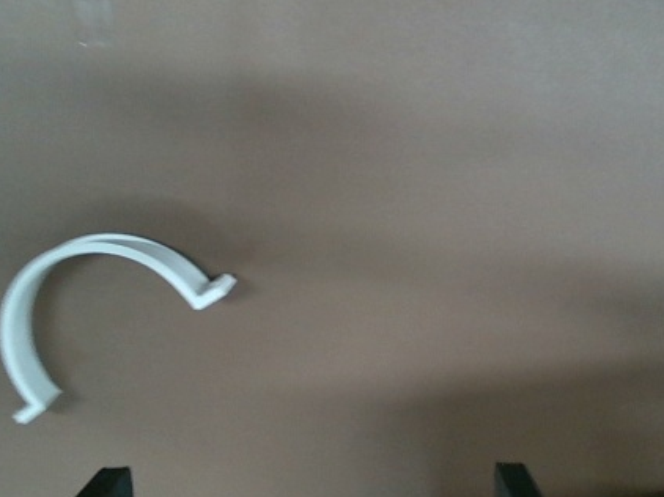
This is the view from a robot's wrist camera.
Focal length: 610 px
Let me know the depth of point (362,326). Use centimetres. 44.1 centimetres.
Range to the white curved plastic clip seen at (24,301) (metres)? 0.447 metres.
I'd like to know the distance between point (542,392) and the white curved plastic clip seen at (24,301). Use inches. 15.1 inches.
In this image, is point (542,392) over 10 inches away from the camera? Yes.
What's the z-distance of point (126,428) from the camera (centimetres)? 48.4 centimetres.
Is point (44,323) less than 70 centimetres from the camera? Yes.
